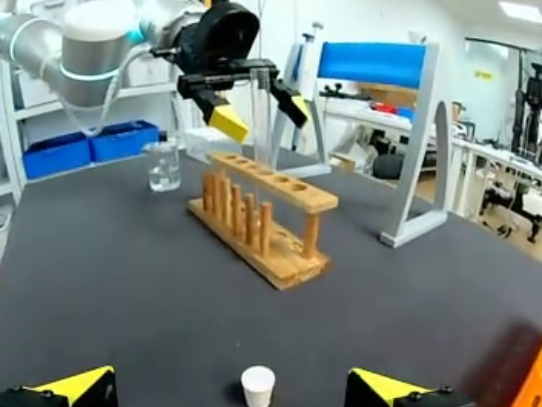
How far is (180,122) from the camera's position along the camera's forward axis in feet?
7.661

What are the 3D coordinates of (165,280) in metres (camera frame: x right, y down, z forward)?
(-0.110, 0.079, 0.318)

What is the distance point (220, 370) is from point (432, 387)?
0.542 feet

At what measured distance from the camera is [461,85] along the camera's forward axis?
15.945 ft

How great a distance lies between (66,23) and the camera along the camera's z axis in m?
0.329

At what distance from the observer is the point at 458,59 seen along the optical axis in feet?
15.097

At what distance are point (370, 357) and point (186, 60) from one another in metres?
0.383

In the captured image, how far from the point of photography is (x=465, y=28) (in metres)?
4.584

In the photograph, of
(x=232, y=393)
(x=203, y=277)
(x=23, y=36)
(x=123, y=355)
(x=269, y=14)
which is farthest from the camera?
(x=269, y=14)

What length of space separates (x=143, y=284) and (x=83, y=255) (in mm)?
118

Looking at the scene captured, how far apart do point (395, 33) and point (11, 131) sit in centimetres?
419.6

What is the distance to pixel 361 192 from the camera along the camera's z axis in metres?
0.585

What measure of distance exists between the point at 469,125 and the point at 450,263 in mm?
4452

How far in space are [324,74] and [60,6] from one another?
68.77 inches

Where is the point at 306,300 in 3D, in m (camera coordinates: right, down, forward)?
(0.035, 0.090, 0.296)

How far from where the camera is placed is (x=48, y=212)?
1.615 feet

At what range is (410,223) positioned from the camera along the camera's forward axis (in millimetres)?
441

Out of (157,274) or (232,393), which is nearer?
(232,393)

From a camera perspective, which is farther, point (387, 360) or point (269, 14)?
point (269, 14)

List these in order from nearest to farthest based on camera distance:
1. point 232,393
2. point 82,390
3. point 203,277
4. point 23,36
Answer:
1. point 82,390
2. point 232,393
3. point 203,277
4. point 23,36

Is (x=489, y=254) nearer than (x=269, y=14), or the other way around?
(x=489, y=254)

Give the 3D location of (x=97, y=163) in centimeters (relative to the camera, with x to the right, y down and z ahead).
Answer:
(-100.1, -26.8, 170.3)

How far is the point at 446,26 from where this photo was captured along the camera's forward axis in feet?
13.789
